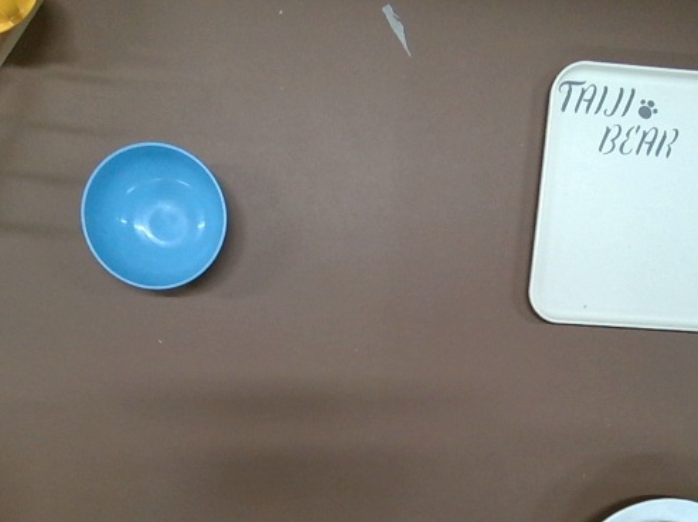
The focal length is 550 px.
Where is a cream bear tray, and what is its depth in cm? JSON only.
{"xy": [659, 235], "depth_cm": 57.9}
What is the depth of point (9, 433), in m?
0.585
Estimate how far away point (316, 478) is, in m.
0.603
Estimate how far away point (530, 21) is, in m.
0.548
